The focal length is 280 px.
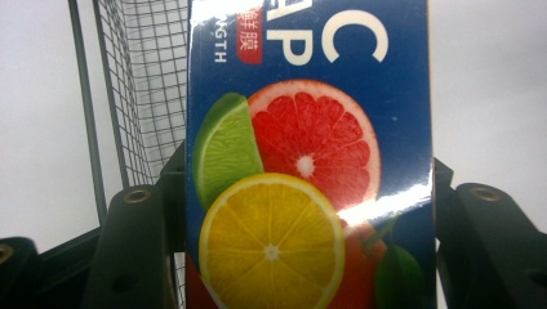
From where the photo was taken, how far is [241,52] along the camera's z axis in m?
0.072

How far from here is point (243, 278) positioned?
0.066 m

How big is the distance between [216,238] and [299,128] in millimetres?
34

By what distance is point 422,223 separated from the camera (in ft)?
0.214

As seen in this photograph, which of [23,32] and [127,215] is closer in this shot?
[127,215]

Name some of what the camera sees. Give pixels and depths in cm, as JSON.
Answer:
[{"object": "box", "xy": [310, 155], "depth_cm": 6.8}]

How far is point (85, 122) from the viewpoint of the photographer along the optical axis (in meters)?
0.242

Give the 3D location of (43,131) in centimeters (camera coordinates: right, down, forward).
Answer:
(-19.8, -2.0, 23.9)

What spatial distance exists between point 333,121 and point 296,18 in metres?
0.029

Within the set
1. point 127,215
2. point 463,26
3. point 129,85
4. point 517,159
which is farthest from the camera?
point 463,26

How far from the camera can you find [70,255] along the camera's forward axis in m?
0.067

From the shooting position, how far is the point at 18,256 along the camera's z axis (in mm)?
60

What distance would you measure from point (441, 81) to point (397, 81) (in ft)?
0.865

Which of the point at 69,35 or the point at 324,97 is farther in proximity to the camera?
the point at 69,35

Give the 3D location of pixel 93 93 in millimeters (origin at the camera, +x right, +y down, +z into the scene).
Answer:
(-161, -55, 249)

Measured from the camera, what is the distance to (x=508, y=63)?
0.298 meters

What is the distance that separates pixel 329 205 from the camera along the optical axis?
6.7 cm

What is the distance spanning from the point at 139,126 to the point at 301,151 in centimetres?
21.9
